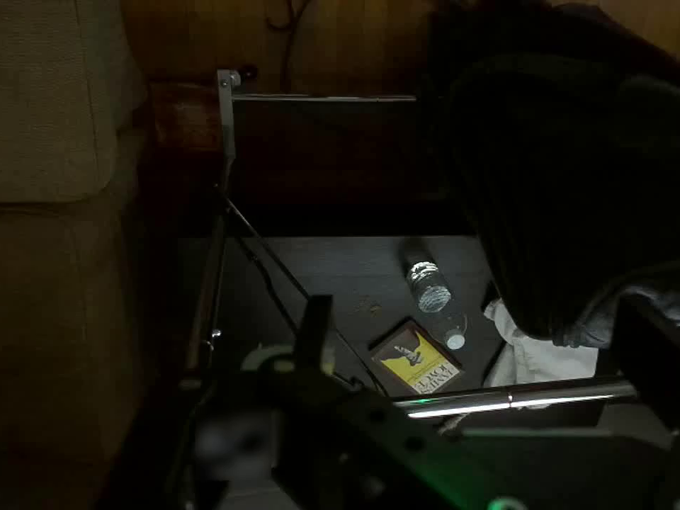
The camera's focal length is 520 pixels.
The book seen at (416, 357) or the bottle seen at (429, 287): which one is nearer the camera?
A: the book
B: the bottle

B

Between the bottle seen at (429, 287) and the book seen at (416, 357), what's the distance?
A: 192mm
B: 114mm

A

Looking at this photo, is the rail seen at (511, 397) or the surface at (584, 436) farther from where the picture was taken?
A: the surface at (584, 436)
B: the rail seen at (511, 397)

B

